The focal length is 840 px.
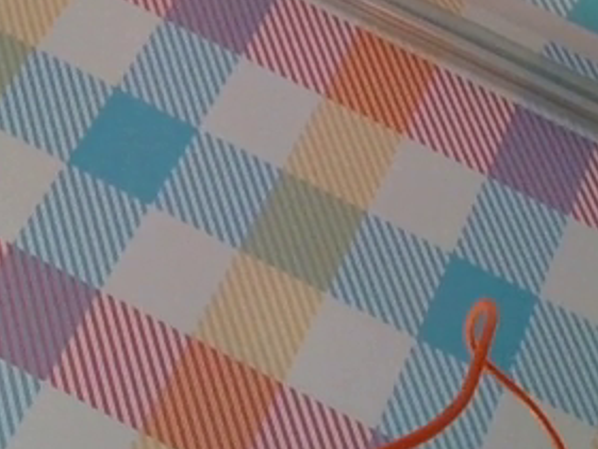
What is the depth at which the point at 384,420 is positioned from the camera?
71.0 centimetres

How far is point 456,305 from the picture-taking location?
2.453 ft

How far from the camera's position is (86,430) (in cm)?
68.5

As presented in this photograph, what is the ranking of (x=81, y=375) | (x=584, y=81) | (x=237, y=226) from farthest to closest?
(x=584, y=81) > (x=237, y=226) > (x=81, y=375)

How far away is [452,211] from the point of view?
777 mm

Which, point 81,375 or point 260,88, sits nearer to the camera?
point 81,375

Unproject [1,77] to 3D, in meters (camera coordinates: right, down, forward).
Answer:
(-0.277, -0.137, 0.777)

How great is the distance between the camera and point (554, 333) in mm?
749

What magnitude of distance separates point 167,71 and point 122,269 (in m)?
0.20

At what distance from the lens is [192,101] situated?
0.79 m

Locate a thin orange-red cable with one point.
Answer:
(482, 354)

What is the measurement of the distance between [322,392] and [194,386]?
0.11 meters

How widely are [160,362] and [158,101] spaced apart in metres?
0.24

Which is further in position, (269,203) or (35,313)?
(269,203)

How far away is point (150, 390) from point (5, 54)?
1.131 ft

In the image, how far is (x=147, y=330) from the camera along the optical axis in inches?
28.18

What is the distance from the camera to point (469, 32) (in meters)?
0.81

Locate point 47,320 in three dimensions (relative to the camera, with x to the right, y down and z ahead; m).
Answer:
(-0.211, 0.080, 0.710)
